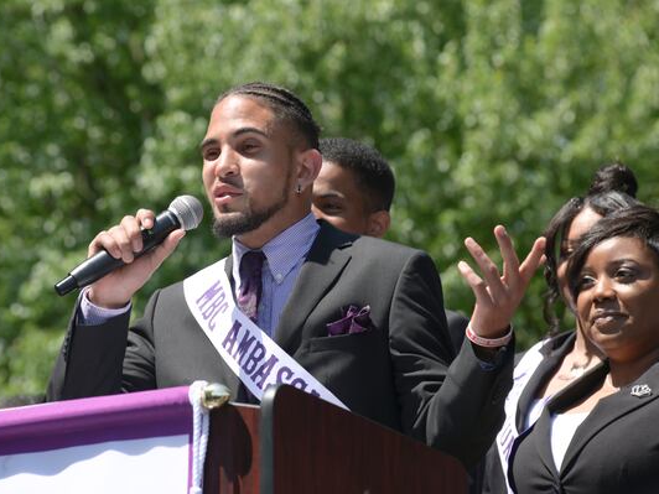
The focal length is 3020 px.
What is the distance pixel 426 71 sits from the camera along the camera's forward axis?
97.7 feet

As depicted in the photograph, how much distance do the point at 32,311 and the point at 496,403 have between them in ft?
74.2

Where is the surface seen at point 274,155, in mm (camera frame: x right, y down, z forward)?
(-157, -261, 8585)

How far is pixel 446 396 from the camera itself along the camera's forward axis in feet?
24.3

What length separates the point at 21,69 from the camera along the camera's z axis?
3346cm

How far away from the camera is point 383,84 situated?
29643 mm

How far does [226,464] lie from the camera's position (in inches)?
232

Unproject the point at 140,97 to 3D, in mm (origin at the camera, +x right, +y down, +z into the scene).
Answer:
(-2110, -1674, 33710)

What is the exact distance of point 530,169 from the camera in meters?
27.9

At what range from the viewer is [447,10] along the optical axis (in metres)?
31.8

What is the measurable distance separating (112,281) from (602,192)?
4234mm

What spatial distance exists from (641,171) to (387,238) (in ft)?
9.92

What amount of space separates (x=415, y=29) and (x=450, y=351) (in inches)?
864

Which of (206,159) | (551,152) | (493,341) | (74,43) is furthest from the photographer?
(74,43)

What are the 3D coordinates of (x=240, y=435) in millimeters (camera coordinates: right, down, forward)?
(-174, 369, 5913)

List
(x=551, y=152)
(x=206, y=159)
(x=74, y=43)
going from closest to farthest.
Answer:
(x=206, y=159) < (x=551, y=152) < (x=74, y=43)

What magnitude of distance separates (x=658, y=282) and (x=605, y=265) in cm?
22

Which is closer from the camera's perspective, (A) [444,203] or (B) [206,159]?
(B) [206,159]

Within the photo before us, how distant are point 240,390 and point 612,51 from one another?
66.1 feet

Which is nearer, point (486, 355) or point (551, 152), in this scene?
point (486, 355)

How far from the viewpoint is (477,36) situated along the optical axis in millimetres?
29069

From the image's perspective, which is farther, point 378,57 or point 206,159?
point 378,57

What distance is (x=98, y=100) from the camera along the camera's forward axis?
3371 cm
